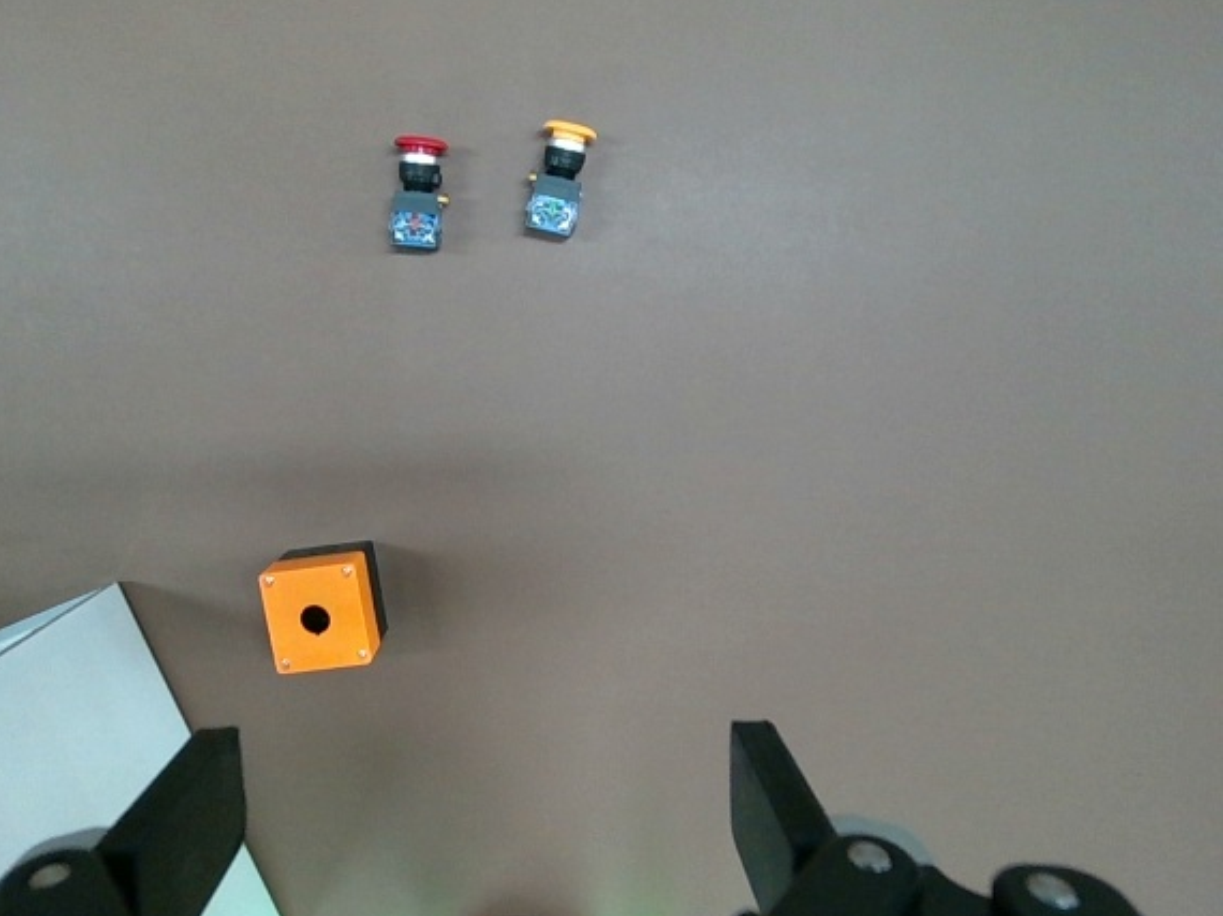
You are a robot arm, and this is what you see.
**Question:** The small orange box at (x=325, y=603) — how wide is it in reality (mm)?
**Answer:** 84 millimetres.

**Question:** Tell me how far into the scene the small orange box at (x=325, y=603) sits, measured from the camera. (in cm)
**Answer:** 60.2 centimetres.

